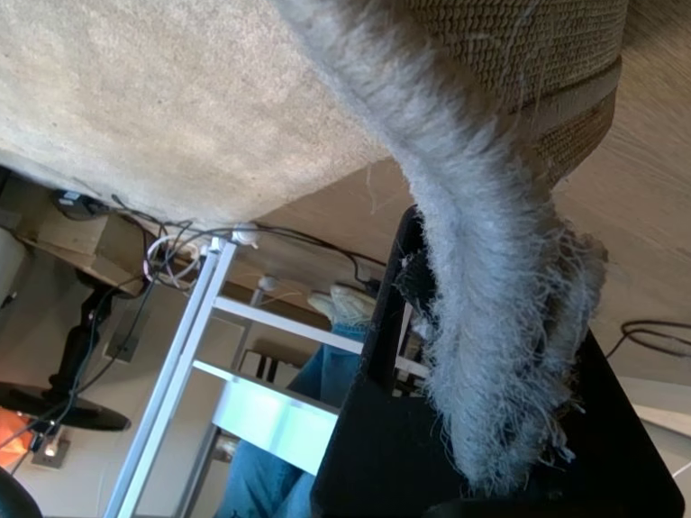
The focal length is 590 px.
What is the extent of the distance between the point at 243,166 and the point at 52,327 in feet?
4.722

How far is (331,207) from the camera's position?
86.4 cm

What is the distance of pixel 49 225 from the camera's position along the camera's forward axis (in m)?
1.551

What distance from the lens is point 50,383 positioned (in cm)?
183.2

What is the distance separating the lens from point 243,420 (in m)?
1.545

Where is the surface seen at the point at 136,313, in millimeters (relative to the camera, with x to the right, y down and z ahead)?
(-693, 185, 2058)

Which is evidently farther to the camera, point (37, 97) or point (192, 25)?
point (37, 97)

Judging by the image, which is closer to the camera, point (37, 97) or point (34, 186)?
point (37, 97)

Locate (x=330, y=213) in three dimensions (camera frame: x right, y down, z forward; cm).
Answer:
(-2.3, -6.7, 89.9)

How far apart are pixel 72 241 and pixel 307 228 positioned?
0.774 m

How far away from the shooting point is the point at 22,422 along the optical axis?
5.848 feet

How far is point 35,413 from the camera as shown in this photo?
1.742 metres

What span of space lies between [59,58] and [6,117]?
433mm

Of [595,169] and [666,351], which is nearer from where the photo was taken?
[595,169]

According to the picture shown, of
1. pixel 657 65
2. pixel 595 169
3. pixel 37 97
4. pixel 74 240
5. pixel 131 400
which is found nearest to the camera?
pixel 657 65

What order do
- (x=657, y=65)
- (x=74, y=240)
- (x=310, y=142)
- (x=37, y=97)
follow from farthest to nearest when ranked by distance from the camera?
(x=74, y=240)
(x=37, y=97)
(x=310, y=142)
(x=657, y=65)

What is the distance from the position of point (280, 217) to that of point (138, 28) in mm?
537

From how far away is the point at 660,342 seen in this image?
97.2 cm

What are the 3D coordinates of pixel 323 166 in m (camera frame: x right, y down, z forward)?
(-0.025, -0.107, 0.694)

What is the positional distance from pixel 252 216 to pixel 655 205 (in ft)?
2.472

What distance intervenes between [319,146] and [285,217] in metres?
0.400

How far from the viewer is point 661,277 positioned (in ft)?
2.153

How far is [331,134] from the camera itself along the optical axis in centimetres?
59.0
